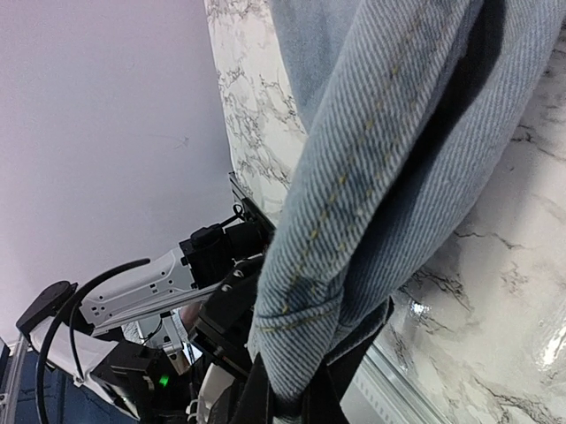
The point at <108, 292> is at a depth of 0.40 m.
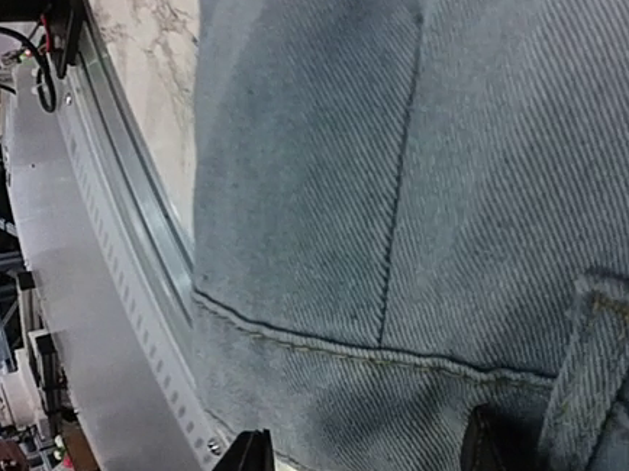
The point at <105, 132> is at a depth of 0.30 m.
